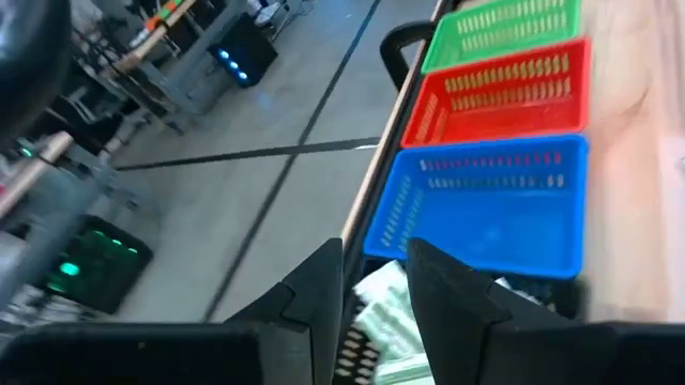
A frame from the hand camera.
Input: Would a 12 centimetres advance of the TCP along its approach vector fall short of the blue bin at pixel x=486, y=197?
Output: Yes.
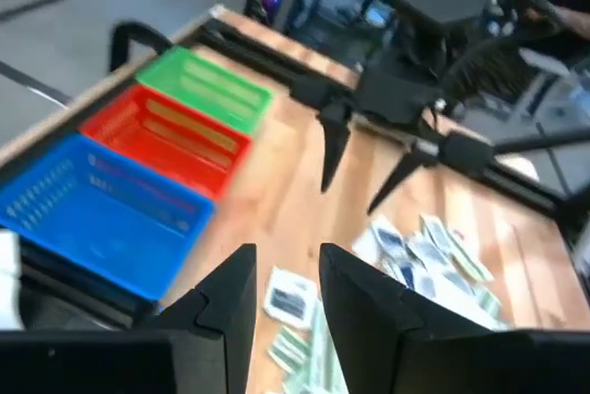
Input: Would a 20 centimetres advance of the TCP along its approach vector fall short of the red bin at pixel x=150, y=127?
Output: Yes.
